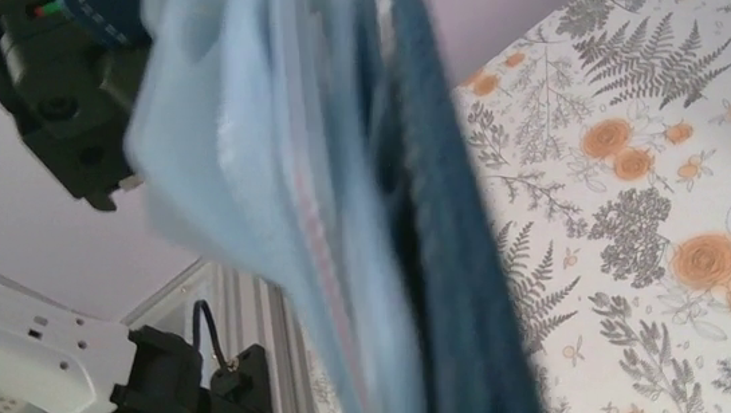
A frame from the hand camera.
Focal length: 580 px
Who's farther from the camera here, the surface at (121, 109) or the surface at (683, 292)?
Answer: The surface at (683, 292)
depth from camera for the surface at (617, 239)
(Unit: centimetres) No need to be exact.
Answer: 40 centimetres
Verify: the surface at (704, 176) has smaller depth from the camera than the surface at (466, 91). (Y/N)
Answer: Y
